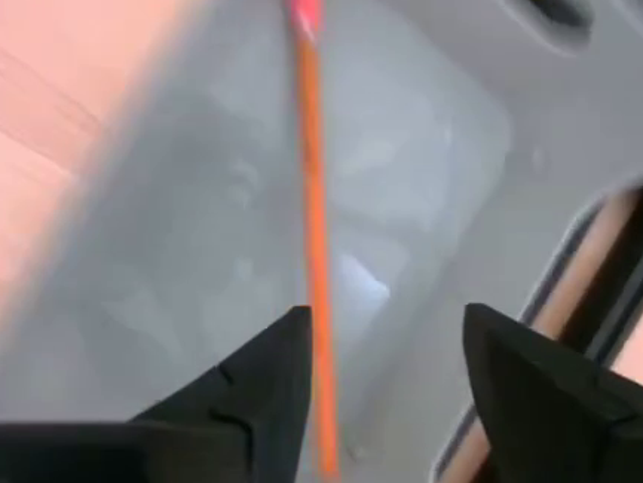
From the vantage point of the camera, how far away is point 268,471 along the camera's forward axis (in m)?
0.07

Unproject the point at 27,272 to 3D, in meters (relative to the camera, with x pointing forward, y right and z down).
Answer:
(0.182, -0.109, 0.012)

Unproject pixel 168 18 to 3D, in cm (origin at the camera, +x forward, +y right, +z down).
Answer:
(18.2, -5.7, -8.4)

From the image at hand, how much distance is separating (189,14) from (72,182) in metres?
0.08

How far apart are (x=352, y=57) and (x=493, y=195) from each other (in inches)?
3.49

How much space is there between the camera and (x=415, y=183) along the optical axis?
0.21 metres

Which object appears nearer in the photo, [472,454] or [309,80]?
[309,80]

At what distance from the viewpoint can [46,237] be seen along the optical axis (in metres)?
0.18

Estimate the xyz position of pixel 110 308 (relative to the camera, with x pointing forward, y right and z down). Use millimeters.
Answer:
(191, -82, 26)

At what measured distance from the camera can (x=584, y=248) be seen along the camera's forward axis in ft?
0.78

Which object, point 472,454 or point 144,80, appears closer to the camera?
point 144,80

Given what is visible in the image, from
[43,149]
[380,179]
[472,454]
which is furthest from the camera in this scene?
[472,454]

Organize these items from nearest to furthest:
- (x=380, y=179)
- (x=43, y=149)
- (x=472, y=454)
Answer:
(x=43, y=149), (x=380, y=179), (x=472, y=454)

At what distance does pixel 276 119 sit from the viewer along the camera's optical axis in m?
0.20

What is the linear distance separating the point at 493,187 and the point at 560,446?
16.9 centimetres

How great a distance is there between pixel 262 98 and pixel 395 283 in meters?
0.10

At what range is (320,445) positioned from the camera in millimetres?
218

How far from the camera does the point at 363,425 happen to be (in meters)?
0.22

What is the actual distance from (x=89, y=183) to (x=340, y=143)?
0.324 ft

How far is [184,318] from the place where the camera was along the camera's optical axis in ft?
0.65

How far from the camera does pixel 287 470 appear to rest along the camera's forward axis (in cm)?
8.0

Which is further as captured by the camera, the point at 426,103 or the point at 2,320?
the point at 426,103

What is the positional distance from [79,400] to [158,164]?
0.10m
